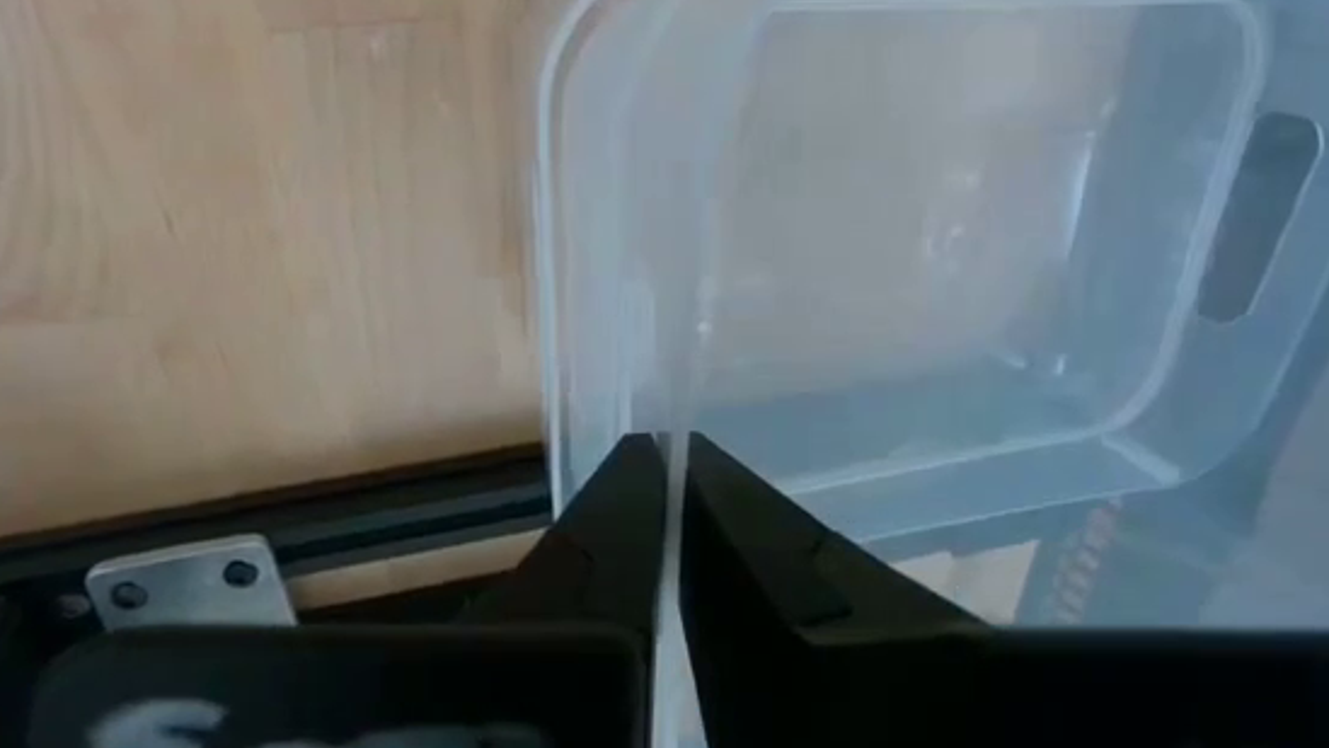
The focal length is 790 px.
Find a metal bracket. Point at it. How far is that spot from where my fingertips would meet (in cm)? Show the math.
Where the fingertips would meet: pixel (656, 462), depth ≈ 10.9 cm
Metal bracket: pixel (180, 591), depth ≈ 22.5 cm
Ahead = object depth − fingertip depth = 22.5 − 10.9 = 11.6 cm
Right of the fingertips ≈ -12.6 cm
Down from the fingertips ≈ 5.7 cm
Total distance = √(ahead² + right² + down²) = √(11.6² + (-12.6)² + 5.7²) = 18.1 cm
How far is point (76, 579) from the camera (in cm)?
21.9
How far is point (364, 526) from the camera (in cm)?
23.1
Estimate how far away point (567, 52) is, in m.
0.202
